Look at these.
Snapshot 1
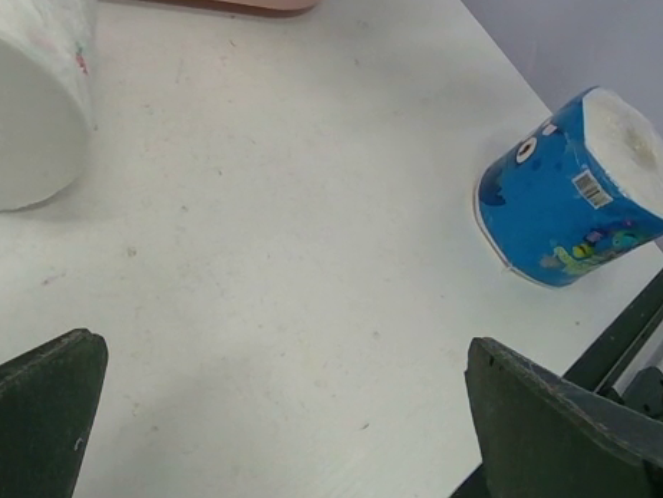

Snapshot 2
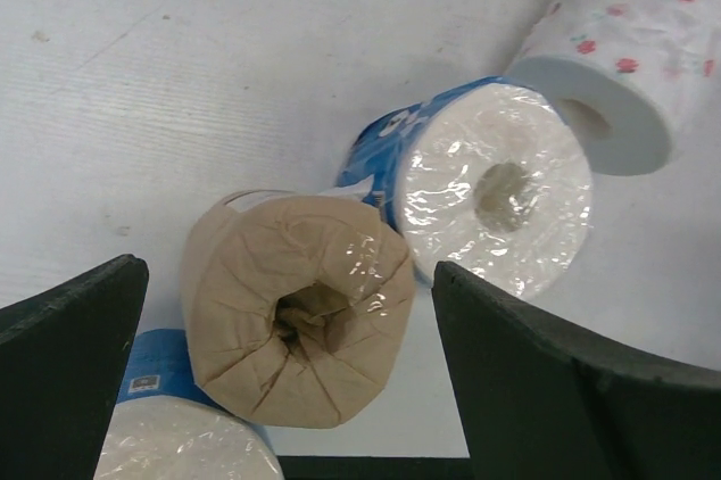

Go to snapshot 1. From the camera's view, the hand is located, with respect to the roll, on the left.
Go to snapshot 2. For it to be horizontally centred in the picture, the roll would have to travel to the left.
